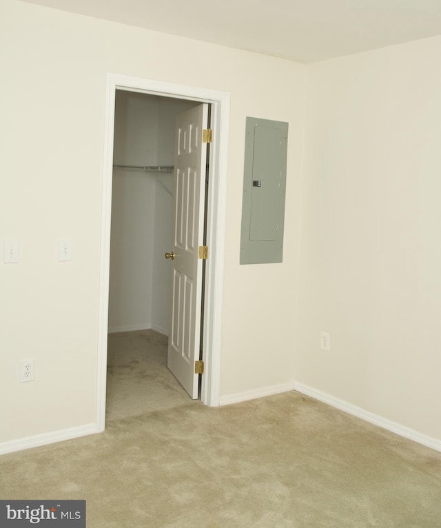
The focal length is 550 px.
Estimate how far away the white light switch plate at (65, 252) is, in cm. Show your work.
Opposite edges: (64, 239), (64, 262)
Physical size ≈ 12.8 cm
Size in pixels = 262 - 239 = 23 px
Depth = focal length × physical size / size in pixels = 550 × 12.8 / 23 = 306.1 cm
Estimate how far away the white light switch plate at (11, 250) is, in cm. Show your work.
Opposite edges: (12, 239), (10, 263)
Physical size ≈ 13.0 cm
Size in pixels = √((12 - 10)² + (263 - 239)²) = 24 px
Depth = focal length × physical size / size in pixels = 550 × 13.0 / 24 = 297.9 cm
